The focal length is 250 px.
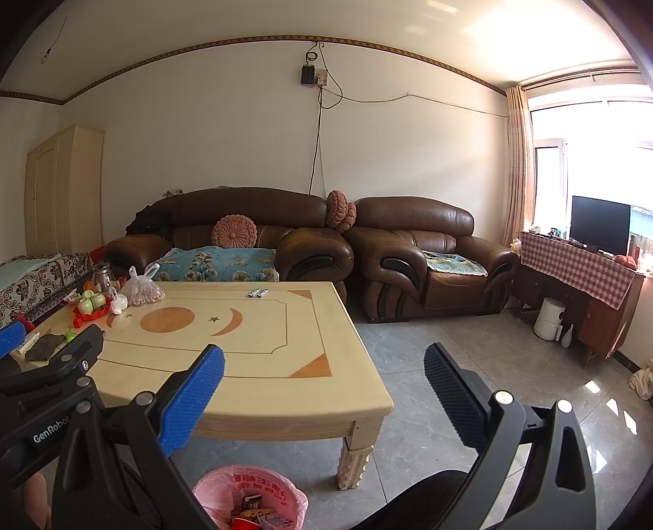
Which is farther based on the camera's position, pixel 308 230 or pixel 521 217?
pixel 521 217

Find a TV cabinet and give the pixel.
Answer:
[580, 285]

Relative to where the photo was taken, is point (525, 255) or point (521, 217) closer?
point (525, 255)

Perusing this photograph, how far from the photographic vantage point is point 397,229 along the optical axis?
2.160m

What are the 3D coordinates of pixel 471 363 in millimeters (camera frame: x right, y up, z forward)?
(885, -530, 1249)

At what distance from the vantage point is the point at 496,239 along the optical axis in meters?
2.598

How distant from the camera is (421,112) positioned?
2.125m

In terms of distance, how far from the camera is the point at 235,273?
58.34 inches

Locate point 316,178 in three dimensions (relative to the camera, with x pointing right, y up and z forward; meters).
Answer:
(-0.073, 0.909, 2.235)

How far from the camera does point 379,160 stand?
223.8 cm

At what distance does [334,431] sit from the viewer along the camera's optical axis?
477mm

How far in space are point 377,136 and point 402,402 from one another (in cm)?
228.3

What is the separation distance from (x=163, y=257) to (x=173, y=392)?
2.005 meters

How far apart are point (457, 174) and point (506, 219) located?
90.8 centimetres

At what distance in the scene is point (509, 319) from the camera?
1.791 meters

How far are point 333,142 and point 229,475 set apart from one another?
248.1 centimetres

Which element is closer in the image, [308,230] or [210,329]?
[210,329]

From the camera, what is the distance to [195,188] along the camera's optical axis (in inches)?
83.78
